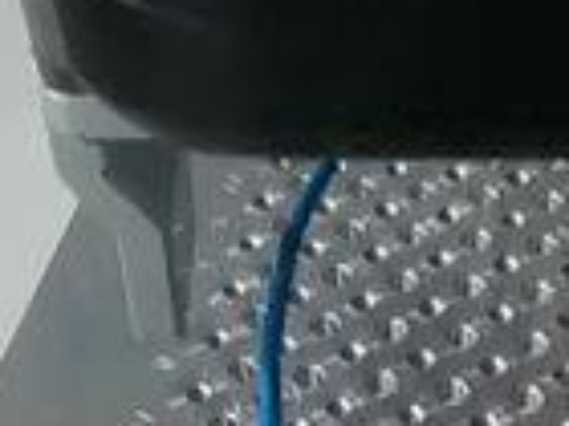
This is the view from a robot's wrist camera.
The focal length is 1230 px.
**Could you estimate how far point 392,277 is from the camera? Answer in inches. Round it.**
Depth: 14 in.

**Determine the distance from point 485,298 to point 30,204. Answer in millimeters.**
My estimate is 1171 mm.

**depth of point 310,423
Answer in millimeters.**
It's about 328 mm away.

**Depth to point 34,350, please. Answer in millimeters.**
Approximately 364 mm.

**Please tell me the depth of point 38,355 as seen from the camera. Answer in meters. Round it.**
Somewhere near 0.36 m.

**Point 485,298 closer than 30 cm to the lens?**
No

